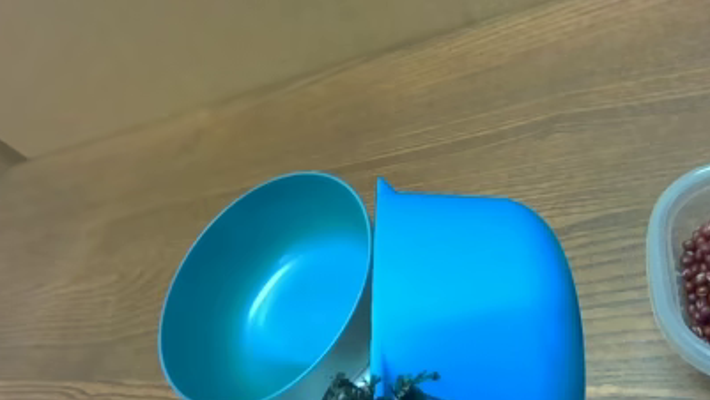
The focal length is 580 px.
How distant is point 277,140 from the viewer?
0.647 metres

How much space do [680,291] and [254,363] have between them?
0.285m

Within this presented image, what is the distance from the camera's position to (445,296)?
0.347 ft

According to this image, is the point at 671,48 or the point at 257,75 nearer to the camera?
the point at 671,48

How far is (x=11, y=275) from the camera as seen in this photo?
795mm

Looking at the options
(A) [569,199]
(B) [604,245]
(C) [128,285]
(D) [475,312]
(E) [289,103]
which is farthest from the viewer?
(E) [289,103]

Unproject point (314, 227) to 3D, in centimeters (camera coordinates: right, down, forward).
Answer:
(-3.0, 2.1, 43.8)

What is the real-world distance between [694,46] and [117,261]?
2.023 ft

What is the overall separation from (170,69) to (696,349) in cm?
66.6

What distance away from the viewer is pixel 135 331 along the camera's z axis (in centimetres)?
58.1

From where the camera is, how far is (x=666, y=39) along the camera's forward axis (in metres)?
0.441

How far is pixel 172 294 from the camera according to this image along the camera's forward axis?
1.362 feet

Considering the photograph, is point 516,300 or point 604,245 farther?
point 604,245

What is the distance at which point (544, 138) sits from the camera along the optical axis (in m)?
0.448

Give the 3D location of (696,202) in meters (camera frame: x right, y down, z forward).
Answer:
(0.181, 0.001, 0.293)

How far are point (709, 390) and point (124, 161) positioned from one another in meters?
0.741

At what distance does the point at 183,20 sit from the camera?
0.668 m

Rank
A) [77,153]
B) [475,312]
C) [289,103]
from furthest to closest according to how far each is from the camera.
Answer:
[77,153], [289,103], [475,312]

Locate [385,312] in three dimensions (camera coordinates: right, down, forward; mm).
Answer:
(6, 20, 104)

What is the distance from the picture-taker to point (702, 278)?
285 millimetres

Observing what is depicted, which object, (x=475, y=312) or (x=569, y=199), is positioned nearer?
(x=475, y=312)

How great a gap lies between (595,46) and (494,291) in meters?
0.436

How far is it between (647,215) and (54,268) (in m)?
0.687
